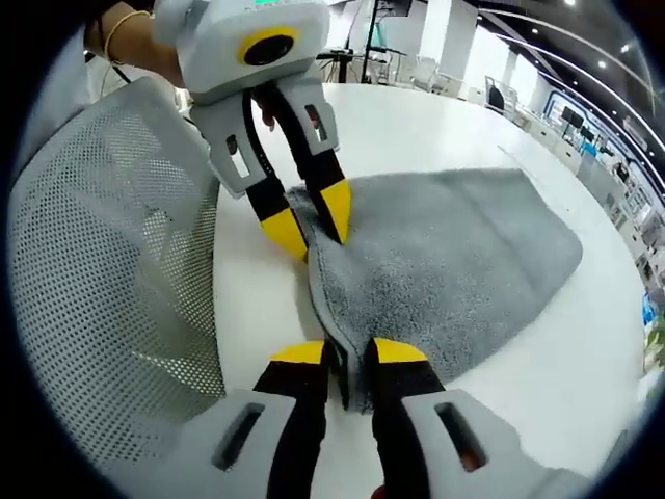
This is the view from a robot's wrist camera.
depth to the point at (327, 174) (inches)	5.5
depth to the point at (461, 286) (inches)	5.5
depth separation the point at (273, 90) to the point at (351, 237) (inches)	2.3
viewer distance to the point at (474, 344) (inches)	4.4
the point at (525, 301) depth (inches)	5.1
